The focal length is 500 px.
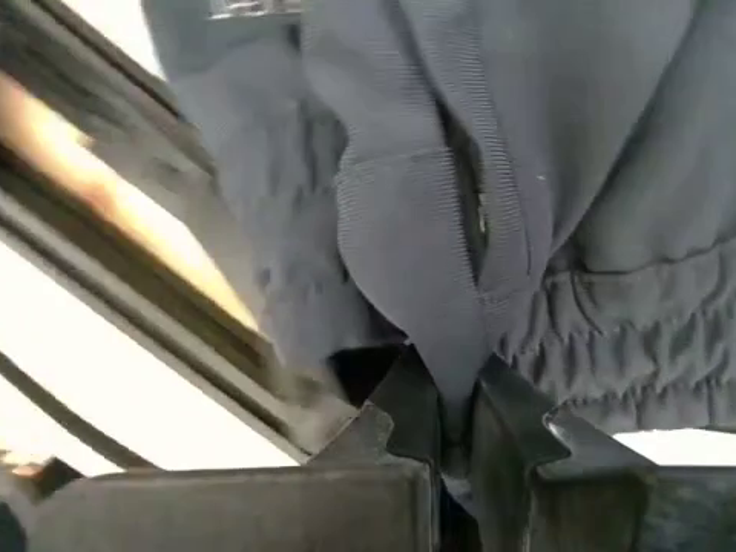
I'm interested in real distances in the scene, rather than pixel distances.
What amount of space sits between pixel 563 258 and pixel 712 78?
0.191 feet

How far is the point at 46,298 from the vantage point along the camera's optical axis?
18.0cm

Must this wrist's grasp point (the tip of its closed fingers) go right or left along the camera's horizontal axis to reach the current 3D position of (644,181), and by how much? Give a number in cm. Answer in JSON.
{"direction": "right", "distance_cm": 5.7}

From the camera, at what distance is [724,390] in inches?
5.41

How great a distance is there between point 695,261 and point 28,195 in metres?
0.21

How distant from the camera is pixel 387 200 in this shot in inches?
3.70

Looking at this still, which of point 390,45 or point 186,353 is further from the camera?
point 186,353

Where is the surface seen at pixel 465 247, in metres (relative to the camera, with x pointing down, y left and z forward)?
(-0.005, -0.018, 0.091)

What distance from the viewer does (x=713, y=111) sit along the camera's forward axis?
0.400 ft

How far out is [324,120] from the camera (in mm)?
120

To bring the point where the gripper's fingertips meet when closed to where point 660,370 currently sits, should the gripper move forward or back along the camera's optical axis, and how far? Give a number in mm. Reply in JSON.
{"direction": "forward", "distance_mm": 29}

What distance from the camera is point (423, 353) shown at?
0.09 m

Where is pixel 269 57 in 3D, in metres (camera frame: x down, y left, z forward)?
(-0.054, 0.024, 0.125)

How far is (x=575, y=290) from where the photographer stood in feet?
0.45

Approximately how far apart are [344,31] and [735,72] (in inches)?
3.88

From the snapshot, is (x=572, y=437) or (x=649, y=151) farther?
(x=649, y=151)

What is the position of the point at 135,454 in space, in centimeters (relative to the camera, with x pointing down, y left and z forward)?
(7.0, 9.0, 19.9)

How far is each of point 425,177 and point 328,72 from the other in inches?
1.30

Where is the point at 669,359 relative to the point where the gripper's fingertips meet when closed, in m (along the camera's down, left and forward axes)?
(0.004, -0.069, 0.029)

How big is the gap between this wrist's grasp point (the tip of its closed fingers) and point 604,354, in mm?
58

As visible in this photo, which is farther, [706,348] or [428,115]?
[706,348]

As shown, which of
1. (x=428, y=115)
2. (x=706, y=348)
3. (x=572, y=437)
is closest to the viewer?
(x=572, y=437)

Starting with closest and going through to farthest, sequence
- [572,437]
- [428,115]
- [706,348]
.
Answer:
[572,437] < [428,115] < [706,348]

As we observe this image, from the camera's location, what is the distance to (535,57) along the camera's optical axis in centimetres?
11.1

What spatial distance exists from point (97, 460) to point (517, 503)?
0.20 m

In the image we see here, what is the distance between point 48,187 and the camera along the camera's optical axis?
163 mm

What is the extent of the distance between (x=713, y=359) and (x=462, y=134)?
0.10m
